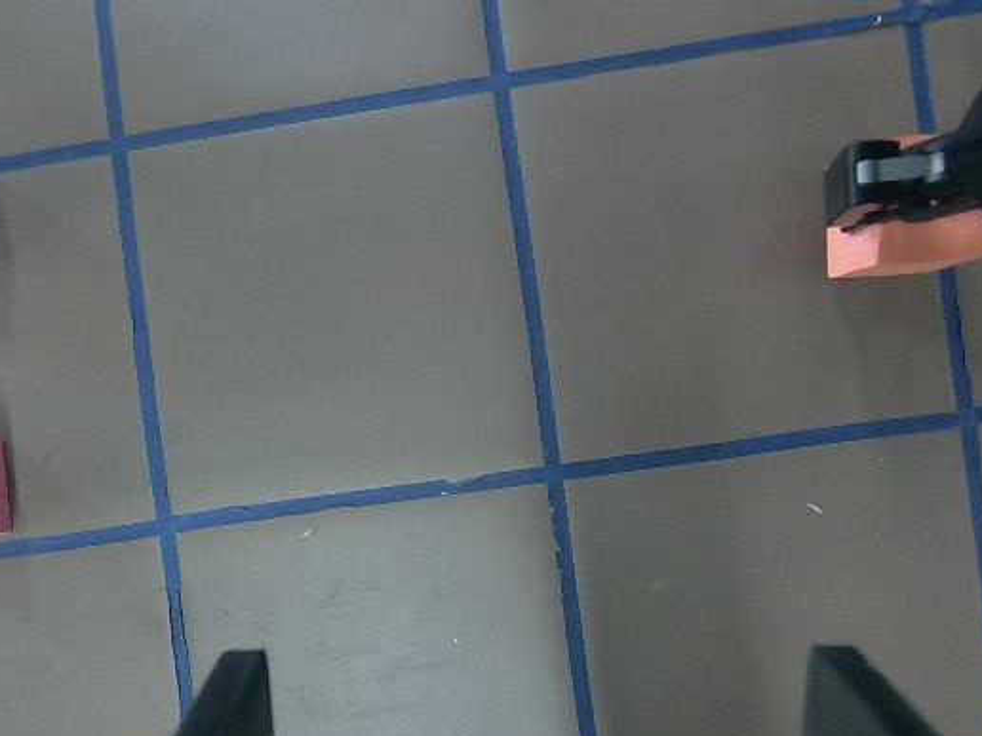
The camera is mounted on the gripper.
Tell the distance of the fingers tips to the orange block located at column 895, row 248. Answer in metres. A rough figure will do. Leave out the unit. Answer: 0.38
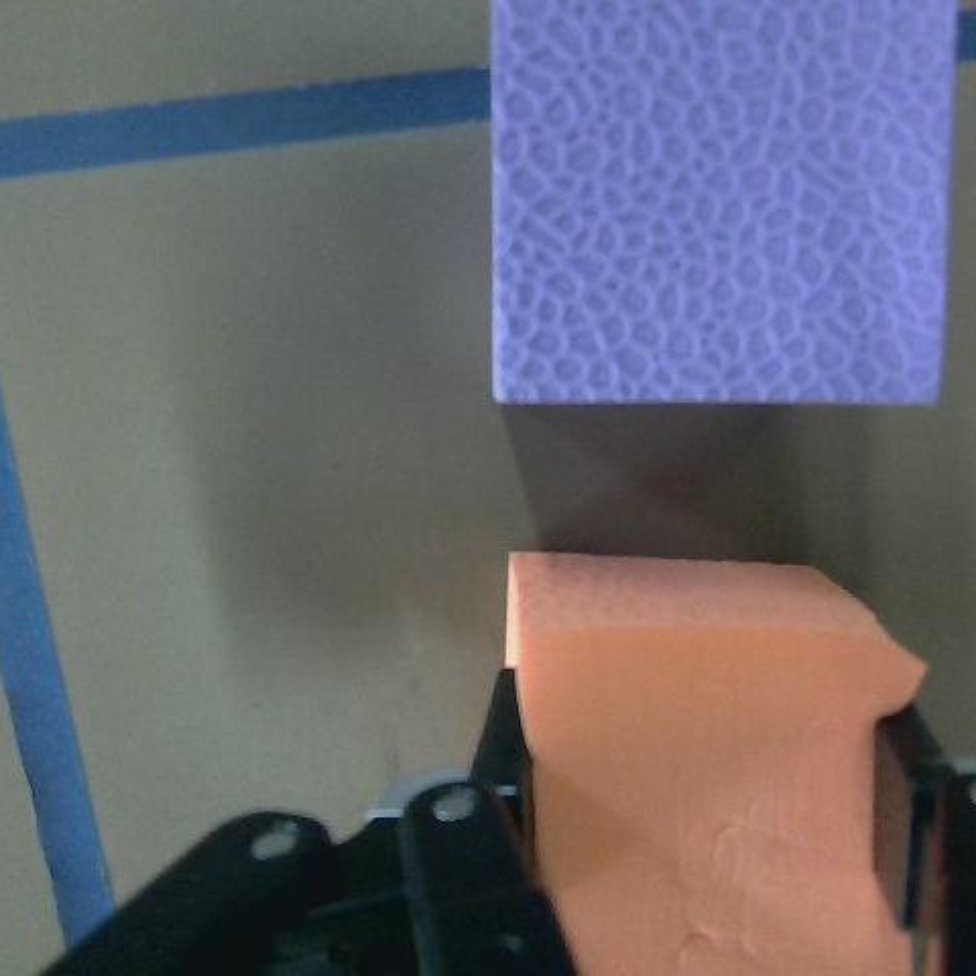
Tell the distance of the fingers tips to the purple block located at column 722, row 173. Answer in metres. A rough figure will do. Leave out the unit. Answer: 0.09
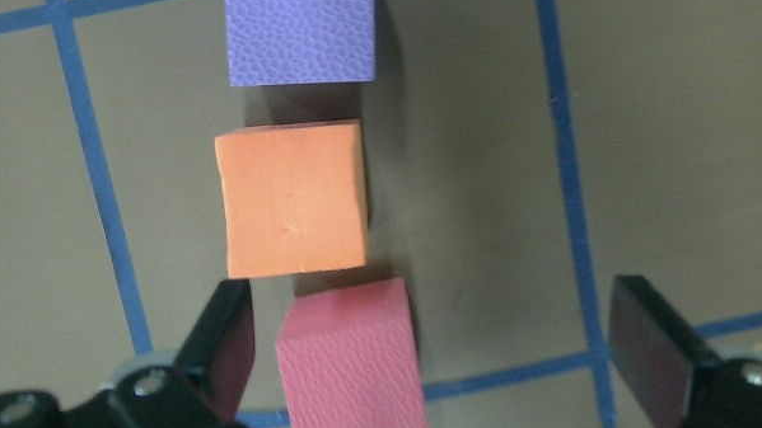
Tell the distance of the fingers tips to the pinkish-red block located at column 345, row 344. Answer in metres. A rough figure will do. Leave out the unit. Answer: 0.12
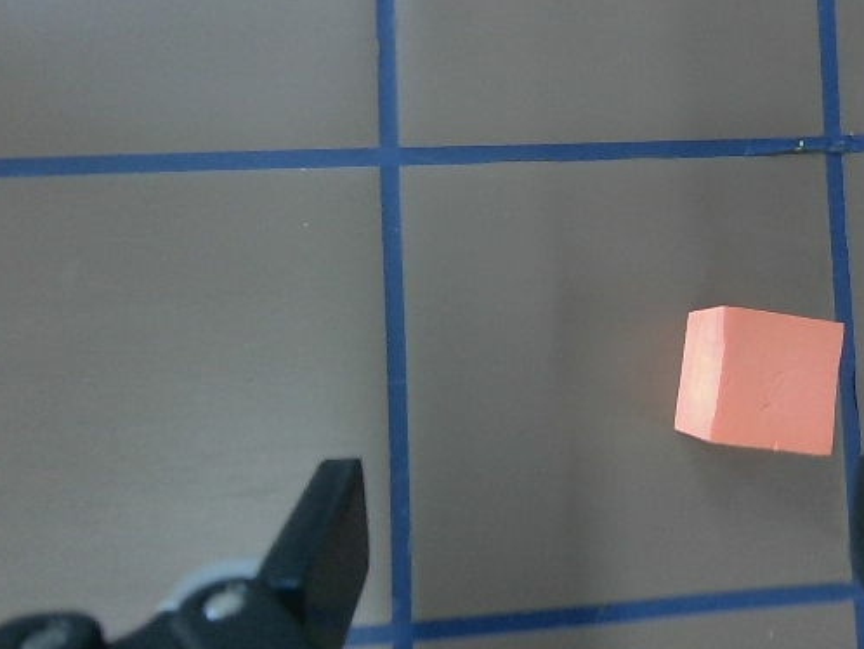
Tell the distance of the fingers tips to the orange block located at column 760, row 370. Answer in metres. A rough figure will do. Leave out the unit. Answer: 0.23
